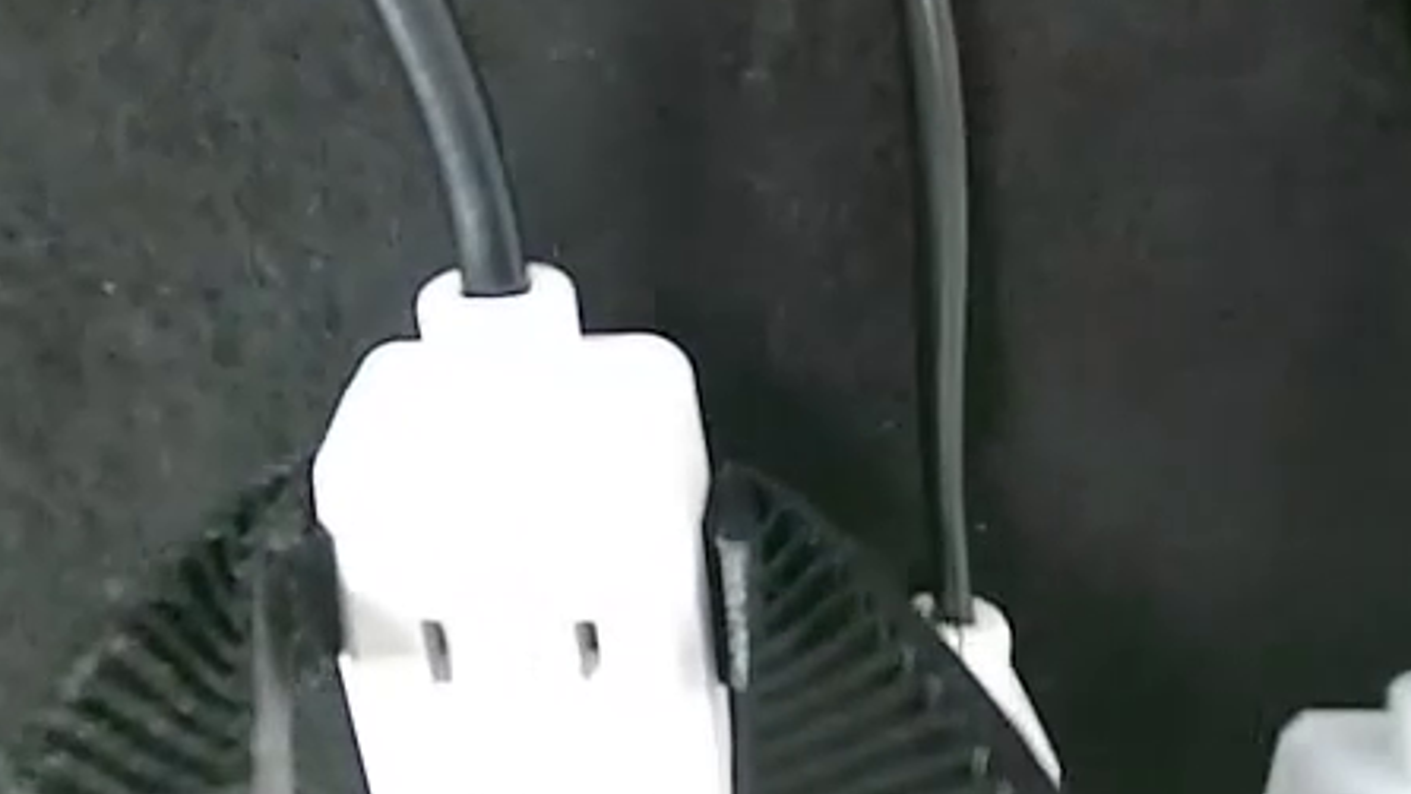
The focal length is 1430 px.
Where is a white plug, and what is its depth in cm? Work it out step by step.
Location: (510, 463)
Edge pixels: (349, 700), (714, 662)
Size in pixels = sqrt((714 - 349)^2 + (700 - 662)^2) = 367 px
Actual size ≈ 2.9 cm
Depth = focal length * actual size / size in pixels = 1430 * 2.9 / 367 = 11.3 cm
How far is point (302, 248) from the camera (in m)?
0.133
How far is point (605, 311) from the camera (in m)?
0.136
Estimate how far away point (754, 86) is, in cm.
12.7
